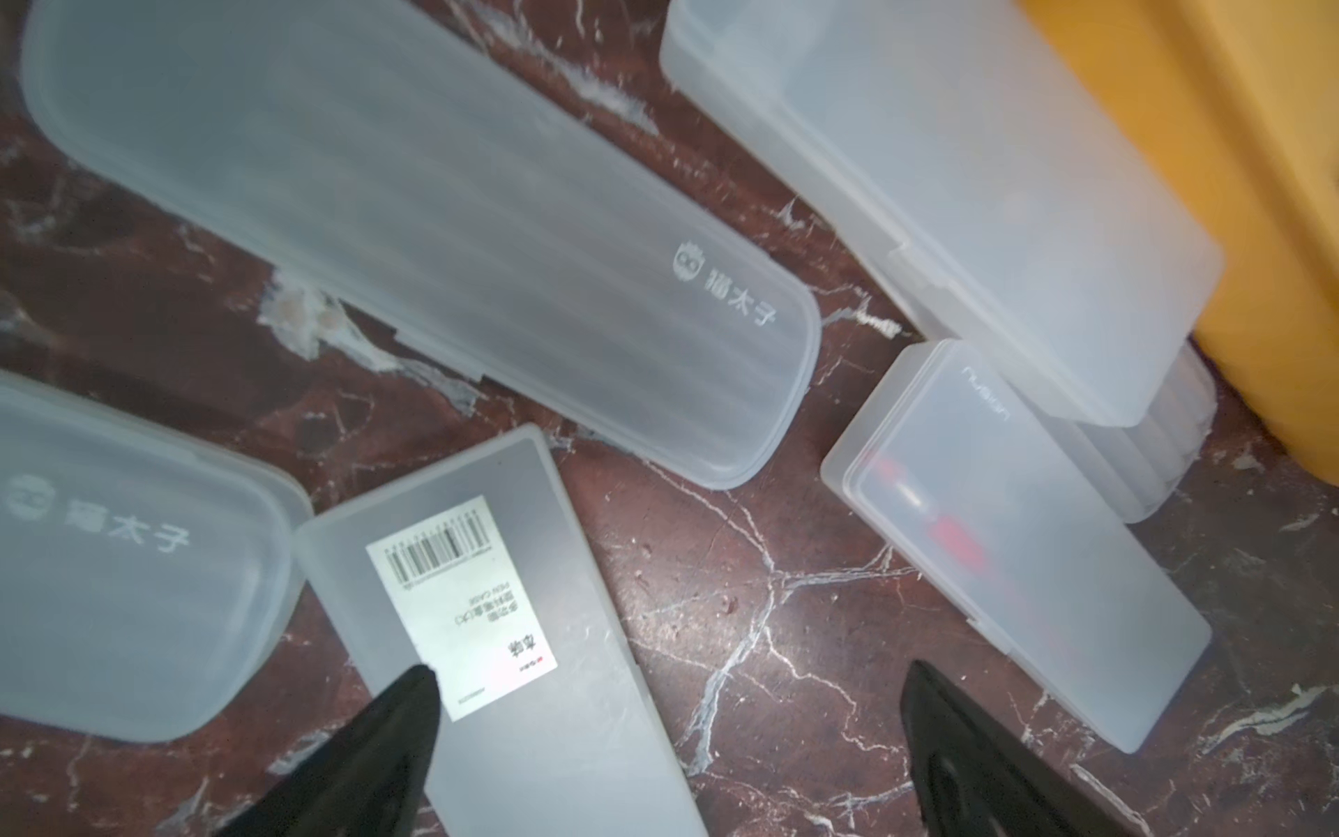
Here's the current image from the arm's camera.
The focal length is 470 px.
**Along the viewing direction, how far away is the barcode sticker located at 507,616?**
It's 5.7 in away.

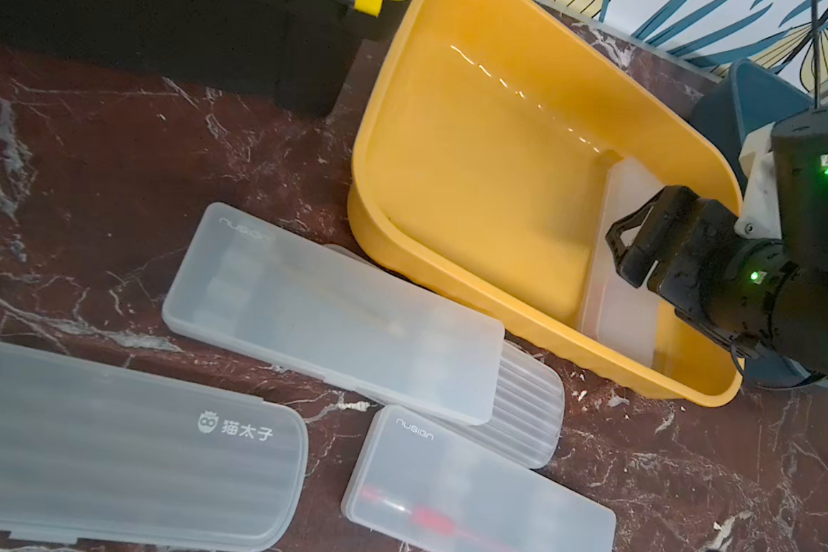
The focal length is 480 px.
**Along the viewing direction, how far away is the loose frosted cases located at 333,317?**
It's 11.1 in away.

